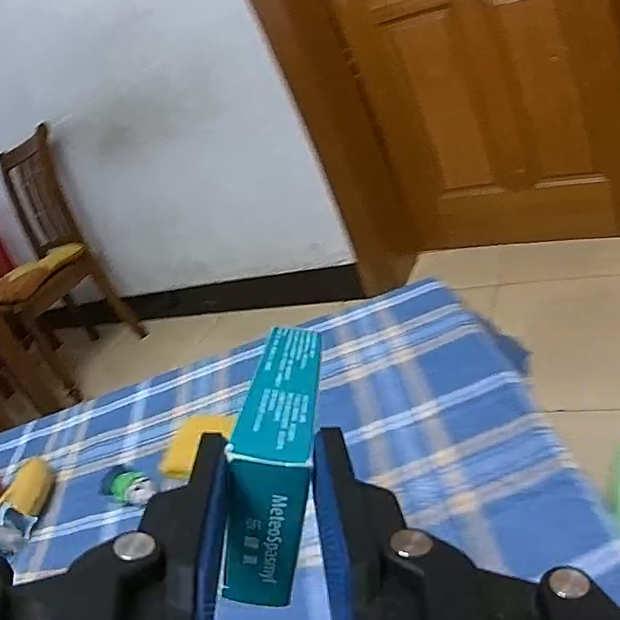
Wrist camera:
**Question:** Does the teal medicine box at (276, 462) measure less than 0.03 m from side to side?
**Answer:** yes

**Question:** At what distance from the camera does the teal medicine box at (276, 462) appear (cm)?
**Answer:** Roughly 11.3 cm from the viewpoint.

